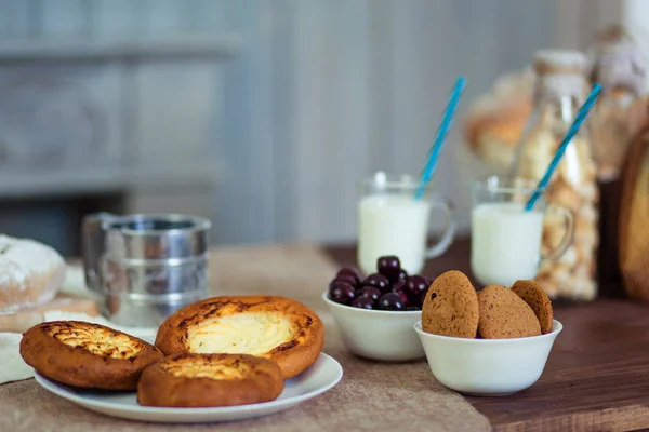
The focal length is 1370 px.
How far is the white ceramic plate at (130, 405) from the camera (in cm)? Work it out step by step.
Opposite edges: (50, 392), (342, 370)
True size ≈ 21.0 cm
Size in the image = √((342 - 50)² + (392 - 370)²) = 293 px
Depth = focal length · true size / size in the image = 1370 · 21.0 / 293 = 98.2 cm
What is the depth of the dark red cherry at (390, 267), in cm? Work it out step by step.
Opposite edges: (391, 255), (391, 283)
True size ≈ 2.4 cm
Size in the image = 283 - 255 = 28 px
Depth = focal length · true size / size in the image = 1370 · 2.4 / 28 = 117.4 cm
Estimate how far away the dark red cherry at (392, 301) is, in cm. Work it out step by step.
Opposite edges: (377, 302), (404, 302)
True size ≈ 2.2 cm
Size in the image = 404 - 377 = 27 px
Depth = focal length · true size / size in the image = 1370 · 2.2 / 27 = 111.6 cm
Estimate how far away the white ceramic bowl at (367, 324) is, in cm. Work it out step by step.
Opposite edges: (322, 299), (420, 319)
True size ≈ 8.1 cm
Size in the image = √((420 - 322)² + (319 - 299)²) = 100 px
Depth = focal length · true size / size in the image = 1370 · 8.1 / 100 = 111.0 cm
